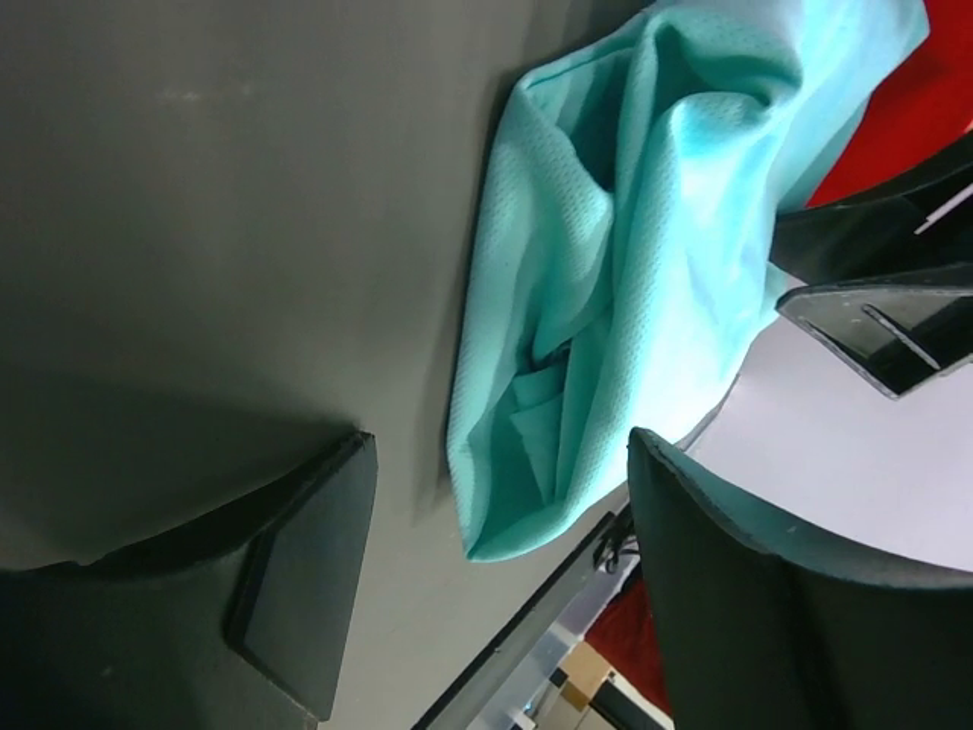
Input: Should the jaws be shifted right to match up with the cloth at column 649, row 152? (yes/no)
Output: Yes.
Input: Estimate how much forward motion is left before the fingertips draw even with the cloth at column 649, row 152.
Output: 1.4 in.
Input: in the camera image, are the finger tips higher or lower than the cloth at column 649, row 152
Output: Lower.
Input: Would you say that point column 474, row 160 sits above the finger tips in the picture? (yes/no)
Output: Yes.
